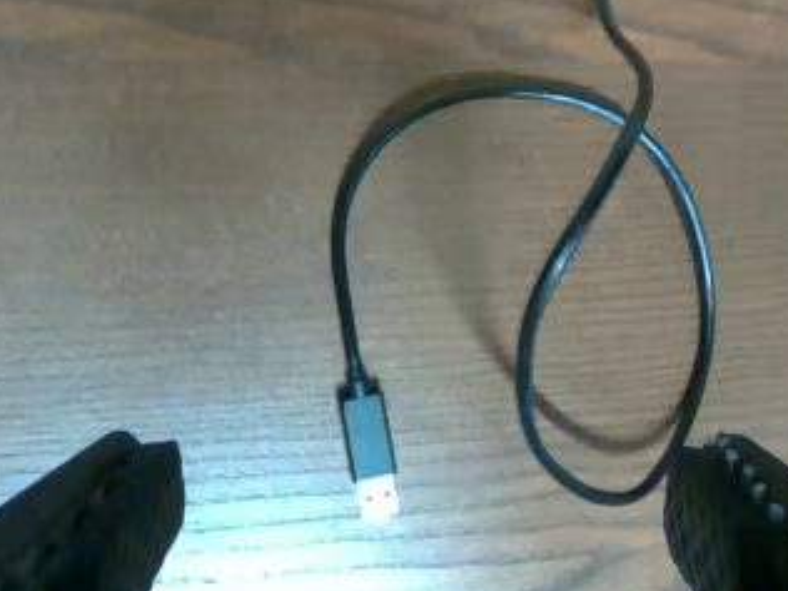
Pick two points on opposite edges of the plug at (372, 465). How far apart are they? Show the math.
Real span ~ 4.6 cm
Endpoints: (359, 383), (381, 518)
Span in the image = sqrt((381 - 359)**2 + (518 - 383)**2) = 137 px
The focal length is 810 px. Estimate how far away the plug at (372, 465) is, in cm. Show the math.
Distance from the camera = focal length * real span / span in the image = 810 * 4.6 / 137 = 27.2 cm
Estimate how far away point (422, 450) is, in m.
0.273
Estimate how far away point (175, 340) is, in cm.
25.2
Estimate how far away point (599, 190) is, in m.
0.299
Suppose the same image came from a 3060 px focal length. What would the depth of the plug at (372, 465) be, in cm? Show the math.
Distance from the camera = focal length * real span / span in the image = 3060 * 4.6 / 137 = 102.7 cm
